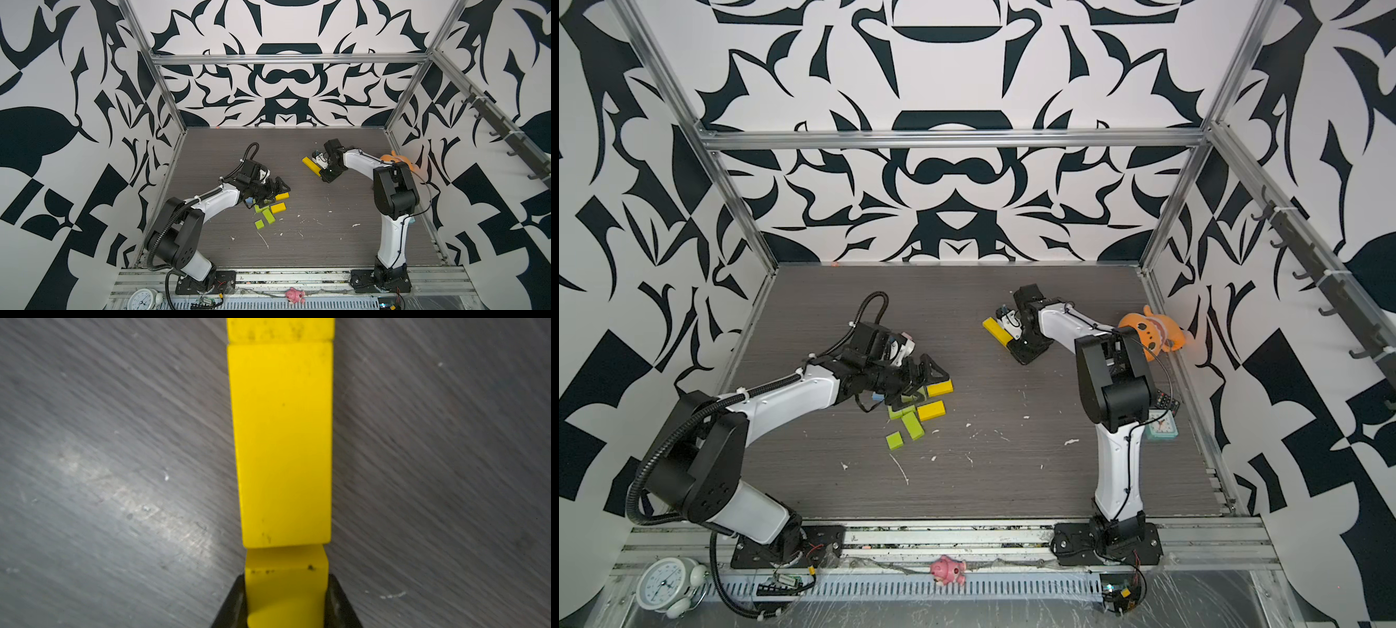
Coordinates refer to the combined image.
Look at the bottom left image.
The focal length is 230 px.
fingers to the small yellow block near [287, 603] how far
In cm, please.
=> The gap between the jaw tips and the small yellow block near [287, 603] is about 1.5 centimetres.
